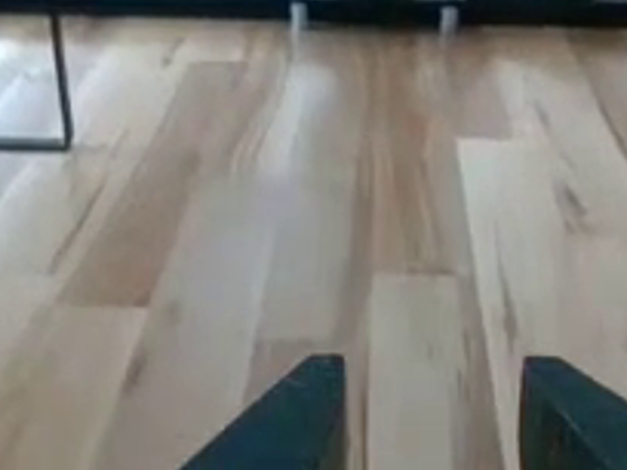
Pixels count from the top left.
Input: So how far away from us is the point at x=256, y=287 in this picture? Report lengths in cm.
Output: about 41.3 centimetres
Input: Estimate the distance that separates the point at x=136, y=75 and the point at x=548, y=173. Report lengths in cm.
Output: about 27.2 centimetres
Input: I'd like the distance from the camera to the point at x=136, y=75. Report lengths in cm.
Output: about 63.1 centimetres
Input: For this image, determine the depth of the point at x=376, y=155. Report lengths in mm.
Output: about 525 millimetres
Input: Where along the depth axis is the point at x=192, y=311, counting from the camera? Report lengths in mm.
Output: about 399 millimetres
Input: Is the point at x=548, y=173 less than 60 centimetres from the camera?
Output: yes
